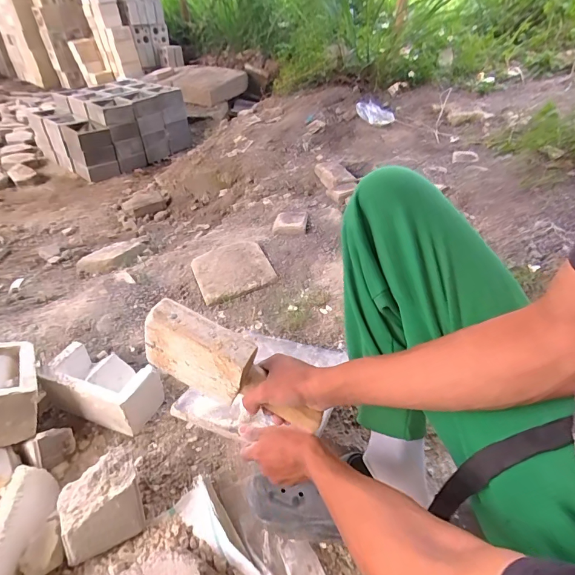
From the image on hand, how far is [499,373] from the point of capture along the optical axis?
1.110ft

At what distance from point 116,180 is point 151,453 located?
195.8 centimetres

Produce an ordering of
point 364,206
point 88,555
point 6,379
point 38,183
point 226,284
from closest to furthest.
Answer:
1. point 364,206
2. point 88,555
3. point 6,379
4. point 226,284
5. point 38,183

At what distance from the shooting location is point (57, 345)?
0.857 meters

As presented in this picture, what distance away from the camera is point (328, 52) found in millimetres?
2264

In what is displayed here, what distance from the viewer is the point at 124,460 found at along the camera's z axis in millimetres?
564

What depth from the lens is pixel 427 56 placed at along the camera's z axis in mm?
2243

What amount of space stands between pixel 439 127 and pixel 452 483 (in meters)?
1.884

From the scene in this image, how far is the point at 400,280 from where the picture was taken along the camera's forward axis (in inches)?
16.80

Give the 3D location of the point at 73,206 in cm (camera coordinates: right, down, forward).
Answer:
(-113.5, -42.9, 195.8)

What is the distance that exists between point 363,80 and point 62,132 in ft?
5.743

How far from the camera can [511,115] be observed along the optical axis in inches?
70.10

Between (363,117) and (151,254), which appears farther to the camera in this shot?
(363,117)

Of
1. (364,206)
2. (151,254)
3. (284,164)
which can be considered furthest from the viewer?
(284,164)

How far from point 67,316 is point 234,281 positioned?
0.422m

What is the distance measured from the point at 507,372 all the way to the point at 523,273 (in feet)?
2.506

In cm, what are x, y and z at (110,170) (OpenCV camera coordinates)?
(-106.4, -70.0, 221.9)

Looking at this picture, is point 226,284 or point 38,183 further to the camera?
point 38,183

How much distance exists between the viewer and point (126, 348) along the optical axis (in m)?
0.849

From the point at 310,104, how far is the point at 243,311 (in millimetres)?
1554

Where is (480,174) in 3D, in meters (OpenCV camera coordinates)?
(0.714, -0.418, 1.367)

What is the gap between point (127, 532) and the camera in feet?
1.792

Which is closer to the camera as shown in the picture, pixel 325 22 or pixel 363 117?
pixel 363 117
